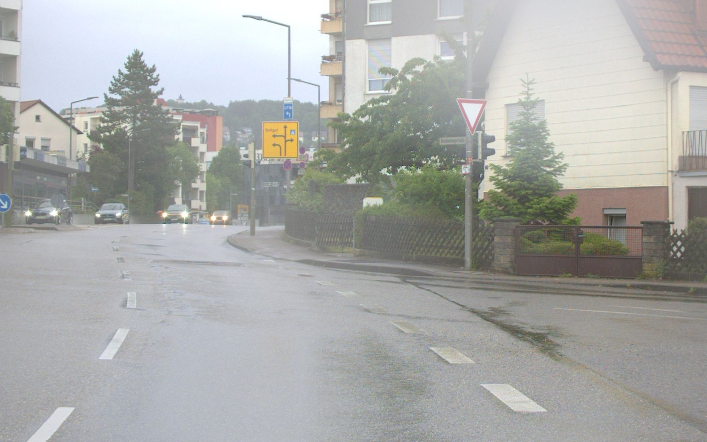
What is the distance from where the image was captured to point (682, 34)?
32.9m

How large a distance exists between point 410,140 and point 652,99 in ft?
32.3

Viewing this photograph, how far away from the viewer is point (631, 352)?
50.0 ft

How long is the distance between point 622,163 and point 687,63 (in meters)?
3.03

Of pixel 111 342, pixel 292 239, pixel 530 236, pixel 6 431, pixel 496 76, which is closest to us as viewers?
pixel 6 431

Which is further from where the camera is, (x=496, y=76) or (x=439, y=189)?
(x=496, y=76)

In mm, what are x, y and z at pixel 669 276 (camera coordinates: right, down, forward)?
(5907, 1038, 28682)

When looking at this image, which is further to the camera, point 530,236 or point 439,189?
point 439,189

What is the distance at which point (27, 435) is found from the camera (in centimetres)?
952

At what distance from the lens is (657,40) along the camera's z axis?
32.5 metres

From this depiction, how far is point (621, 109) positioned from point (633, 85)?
665mm

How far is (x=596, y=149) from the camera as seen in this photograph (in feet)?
115

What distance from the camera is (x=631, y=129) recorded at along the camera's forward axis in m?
34.1

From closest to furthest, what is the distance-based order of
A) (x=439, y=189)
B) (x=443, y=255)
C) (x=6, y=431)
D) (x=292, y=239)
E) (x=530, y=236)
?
(x=6, y=431) → (x=530, y=236) → (x=443, y=255) → (x=439, y=189) → (x=292, y=239)

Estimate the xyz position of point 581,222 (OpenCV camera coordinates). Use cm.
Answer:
(473, 3, 3177)

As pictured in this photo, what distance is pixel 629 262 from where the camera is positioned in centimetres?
2937

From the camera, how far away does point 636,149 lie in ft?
111

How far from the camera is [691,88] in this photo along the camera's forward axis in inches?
1279

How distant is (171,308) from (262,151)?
43068mm

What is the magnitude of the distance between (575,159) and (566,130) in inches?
31.8

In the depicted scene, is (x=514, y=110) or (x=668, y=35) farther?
(x=514, y=110)

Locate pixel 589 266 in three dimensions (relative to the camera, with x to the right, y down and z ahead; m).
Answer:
(4.61, 0.89, 29.95)

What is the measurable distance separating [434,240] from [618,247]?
405 cm
